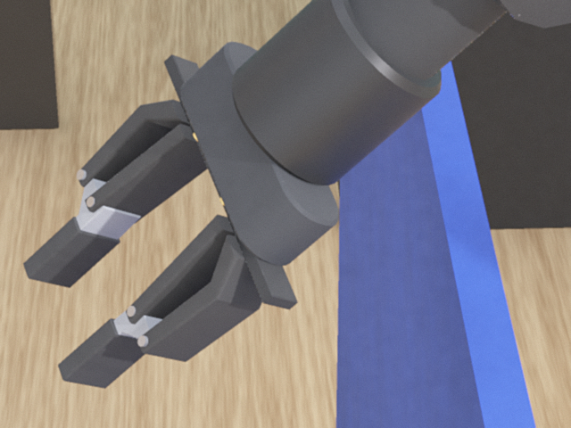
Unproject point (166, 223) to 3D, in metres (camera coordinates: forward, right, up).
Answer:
(2.795, -0.164, -0.013)

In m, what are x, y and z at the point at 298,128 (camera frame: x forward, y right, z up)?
(0.790, 0.005, 0.033)

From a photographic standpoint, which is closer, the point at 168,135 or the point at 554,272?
the point at 168,135

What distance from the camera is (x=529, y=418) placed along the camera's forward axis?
803 mm

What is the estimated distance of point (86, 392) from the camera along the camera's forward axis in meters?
2.472

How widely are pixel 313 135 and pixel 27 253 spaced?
1.976 m

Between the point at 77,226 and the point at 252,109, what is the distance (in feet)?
0.397

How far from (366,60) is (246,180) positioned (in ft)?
0.247

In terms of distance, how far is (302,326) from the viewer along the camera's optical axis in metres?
2.588

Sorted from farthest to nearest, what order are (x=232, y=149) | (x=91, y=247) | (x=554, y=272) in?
(x=554, y=272), (x=91, y=247), (x=232, y=149)

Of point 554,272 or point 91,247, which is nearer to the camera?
point 91,247

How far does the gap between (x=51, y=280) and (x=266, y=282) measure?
135 millimetres

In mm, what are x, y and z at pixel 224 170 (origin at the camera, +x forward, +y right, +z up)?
(819, -25, 17)

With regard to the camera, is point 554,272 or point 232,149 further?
point 554,272

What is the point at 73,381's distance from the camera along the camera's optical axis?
0.867m

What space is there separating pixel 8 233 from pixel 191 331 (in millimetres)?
1974

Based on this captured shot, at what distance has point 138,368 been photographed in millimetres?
2513

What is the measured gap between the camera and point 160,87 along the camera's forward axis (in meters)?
3.121

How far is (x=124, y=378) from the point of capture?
2496 millimetres

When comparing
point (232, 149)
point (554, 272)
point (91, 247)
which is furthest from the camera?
point (554, 272)

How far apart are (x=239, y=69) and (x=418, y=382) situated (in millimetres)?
298

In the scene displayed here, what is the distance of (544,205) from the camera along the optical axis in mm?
2759

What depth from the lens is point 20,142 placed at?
2.982 meters
